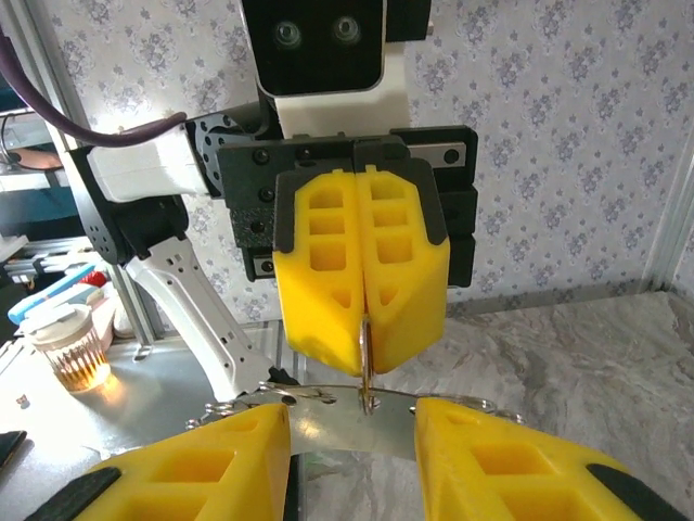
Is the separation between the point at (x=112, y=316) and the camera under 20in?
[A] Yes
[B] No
[B]
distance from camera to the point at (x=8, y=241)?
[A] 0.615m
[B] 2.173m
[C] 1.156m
[C]
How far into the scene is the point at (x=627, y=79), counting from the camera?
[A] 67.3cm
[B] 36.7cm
[A]
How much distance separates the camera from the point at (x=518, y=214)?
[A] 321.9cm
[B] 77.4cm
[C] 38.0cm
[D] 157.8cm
[B]
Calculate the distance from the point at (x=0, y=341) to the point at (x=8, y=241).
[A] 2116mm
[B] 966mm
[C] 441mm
[C]
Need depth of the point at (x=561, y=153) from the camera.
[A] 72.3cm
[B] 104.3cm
[A]
